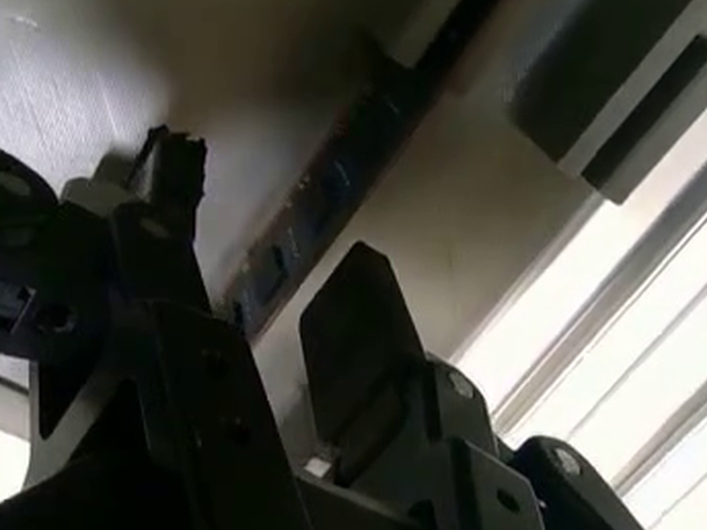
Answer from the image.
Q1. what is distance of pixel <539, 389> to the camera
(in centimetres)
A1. Around 20.6 cm.

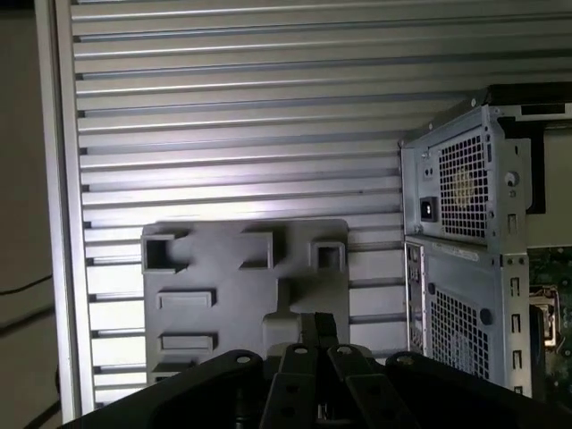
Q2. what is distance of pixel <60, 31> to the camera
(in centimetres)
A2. Around 37.4 cm.

